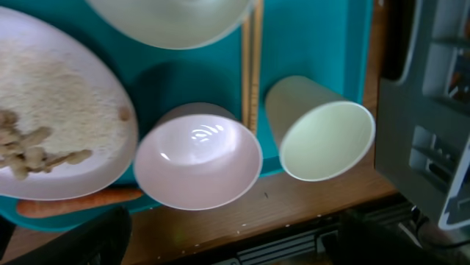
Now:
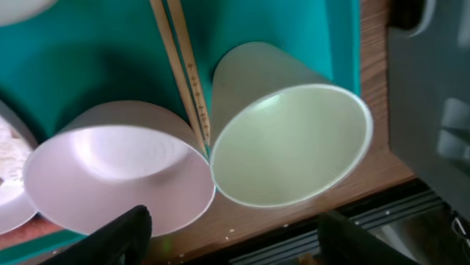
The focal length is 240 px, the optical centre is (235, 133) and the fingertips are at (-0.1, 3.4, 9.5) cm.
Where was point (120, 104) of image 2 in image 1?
[199, 104]
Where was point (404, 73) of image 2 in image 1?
[388, 109]
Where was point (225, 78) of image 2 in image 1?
[277, 96]
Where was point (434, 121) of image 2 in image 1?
[407, 142]
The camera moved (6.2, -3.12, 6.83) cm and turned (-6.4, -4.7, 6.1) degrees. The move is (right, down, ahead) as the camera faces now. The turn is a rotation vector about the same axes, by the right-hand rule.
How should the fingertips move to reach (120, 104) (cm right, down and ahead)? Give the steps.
Same point in image 1: (199, 104)
Lens distortion: small
Corrected for the turn = (199, 104) rotated by (6.4, 4.7, -6.1) degrees = (214, 80)
Shift in x = 214 - 120 = 94 px
Pixels from centre = 214 - 235 = -21 px
Depth = (focal length × move right - pixels from centre × move ahead) / shift = (240 × 6.2 - (-21) × 6.83) / 94 = (1488 - (-143.43)) / 94 = 1631.43 / 94 = 17.4 cm
Right of the camera = (x - centre x) × depth / focal length = (120 - 235) × 17.4 / 240 = -8.3 cm
Down from the camera = (y - centre y) × depth / focal length = (104 - 133) × 17.4 / 240 = -2.1 cm
Offset = (right, down, depth) - fingertips = (-8.3, -2.1, 17.4) - (-0.1, 3.4, 9.5) = (-8.2, -5.5, 7.9) cm
Between the fingers? no
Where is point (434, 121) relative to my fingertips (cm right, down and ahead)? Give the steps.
Same point in image 1: (407, 142)
Lens distortion: small
Corrected for the turn = (407, 142) rotated by (6.4, 4.7, -6.1) degrees = (439, 94)
Shift in y = 94 - 121 = -27 px
Pixels from centre = 94 - 133 = -39 px
Depth = (focal length × move down - pixels from centre × move ahead) / shift = (240 × (-3.12) - (-39) × 6.83) / (-27) = (-748.8 - (-266.37)) / (-27) = -482.43 / (-27) = 17.9 cm
Right of the camera ≈ 15.1 cm
Down from the camera ≈ -0.9 cm
Offset = (right, down, depth) - fingertips = (15.1, -0.9, 17.9) - (-0.1, 3.4, 9.5) = (15.2, -4.3, 8.4) cm
Between the fingers? no
